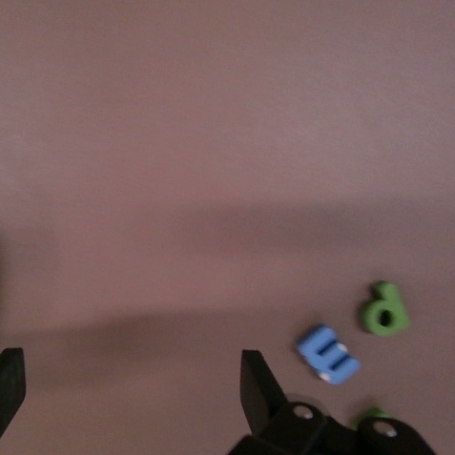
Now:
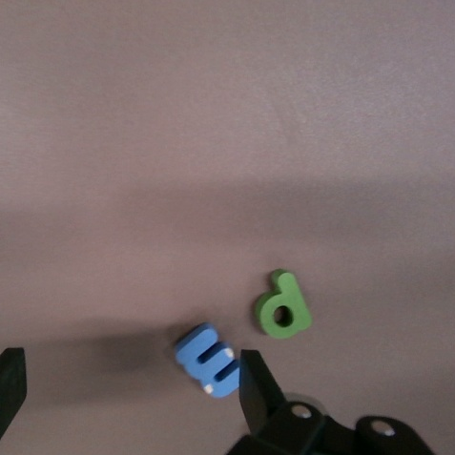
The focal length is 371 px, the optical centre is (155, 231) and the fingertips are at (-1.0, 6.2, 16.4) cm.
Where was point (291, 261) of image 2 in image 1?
[391, 273]
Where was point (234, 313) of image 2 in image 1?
[344, 315]
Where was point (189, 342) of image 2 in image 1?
[309, 338]
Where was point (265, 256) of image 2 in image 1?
[367, 268]
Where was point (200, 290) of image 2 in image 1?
[318, 296]
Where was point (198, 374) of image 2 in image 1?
[317, 364]
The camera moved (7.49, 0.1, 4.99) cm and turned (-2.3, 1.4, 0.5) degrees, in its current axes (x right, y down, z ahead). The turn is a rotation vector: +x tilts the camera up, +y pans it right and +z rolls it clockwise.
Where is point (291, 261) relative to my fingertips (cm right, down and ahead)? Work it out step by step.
In image 1: (391, 273)
Lens distortion: small
With the camera's turn undone = (391, 273) rotated by (2.3, -1.4, -0.5) degrees = (378, 255)
Shift in x = 378 - 291 = 87 px
Pixels from centre = 378 - 155 = 223 px
Depth = (focal length * move right - pixels from centre * move ahead) / shift = (371 * 7.49 - 223 * 4.99) / 87 = (2778.79 - 1112.77) / 87 = 1666.02 / 87 = 19.1 cm
Right of the camera = (x - centre x) * depth / focal length = (291 - 155) * 19.1 / 371 = 7.0 cm
Down from the camera = (y - centre y) * depth / focal length = (261 - 231) * 19.1 / 371 = 1.5 cm
Offset = (right, down, depth) - fingertips = (7.0, 1.5, 19.1) - (-1.0, 6.2, 16.4) = (8.0, -4.7, 2.7) cm
Would closing now pinch that exact spot? no
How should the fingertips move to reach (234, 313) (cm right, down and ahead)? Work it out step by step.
In image 1: (344, 315)
Lens distortion: small
With the camera's turn undone = (344, 315) rotated by (2.3, -1.4, -0.5) degrees = (332, 297)
Shift in x = 332 - 234 = 98 px
Pixels from centre = 332 - 155 = 177 px
Depth = (focal length * move right - pixels from centre * move ahead) / shift = (371 * 7.49 - 177 * 4.99) / 98 = (2778.79 - 883.23) / 98 = 1895.56 / 98 = 19.3 cm
Right of the camera = (x - centre x) * depth / focal length = (234 - 155) * 19.3 / 371 = 4.1 cm
Down from the camera = (y - centre y) * depth / focal length = (313 - 231) * 19.3 / 371 = 4.3 cm
Offset = (right, down, depth) - fingertips = (4.1, 4.3, 19.3) - (-1.0, 6.2, 16.4) = (5.1, -1.9, 2.9) cm
Would closing now pinch that exact spot? no
